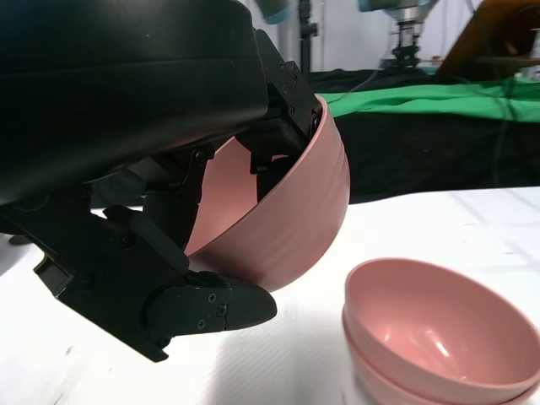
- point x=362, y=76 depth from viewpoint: 1142mm
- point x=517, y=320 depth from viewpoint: 219mm
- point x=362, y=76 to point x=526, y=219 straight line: 826mm
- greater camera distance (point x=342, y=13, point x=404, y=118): point x=342, y=13
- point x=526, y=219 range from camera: 455mm
